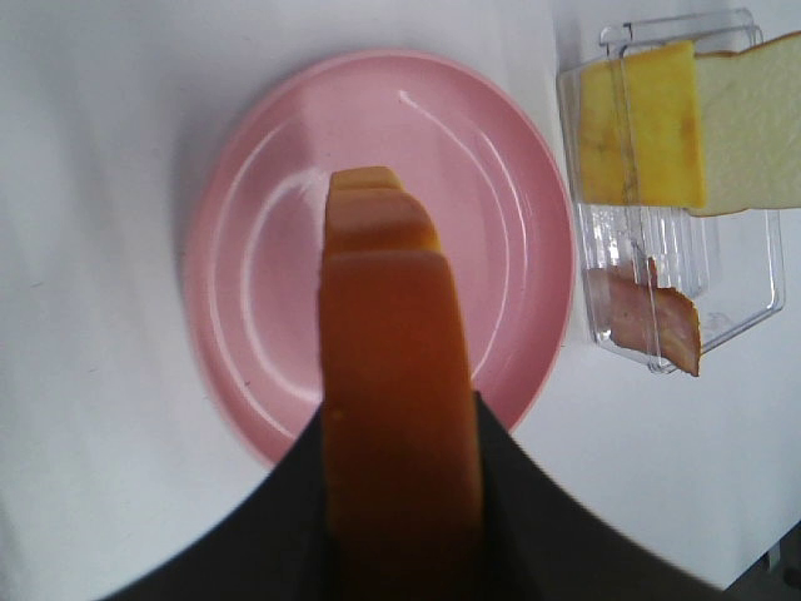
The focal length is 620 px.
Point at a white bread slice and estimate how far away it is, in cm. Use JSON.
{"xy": [749, 90], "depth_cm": 37.3}
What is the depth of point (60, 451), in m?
0.247
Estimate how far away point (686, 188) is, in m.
0.308
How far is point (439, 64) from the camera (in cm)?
28.6
